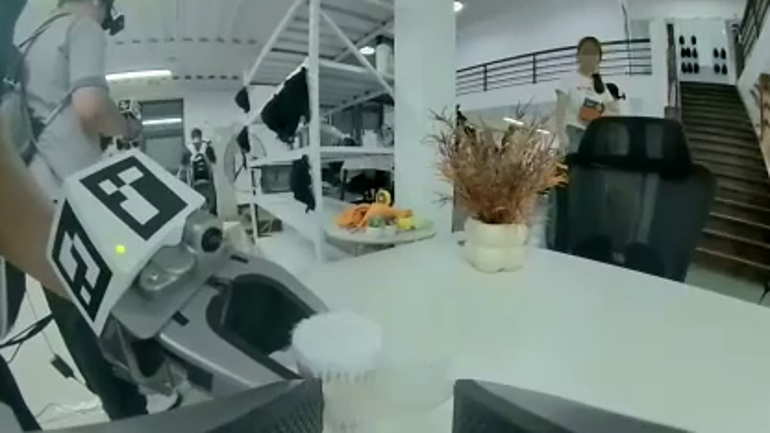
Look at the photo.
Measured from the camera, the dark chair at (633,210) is 68 cm away.
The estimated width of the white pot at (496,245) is 10 cm.
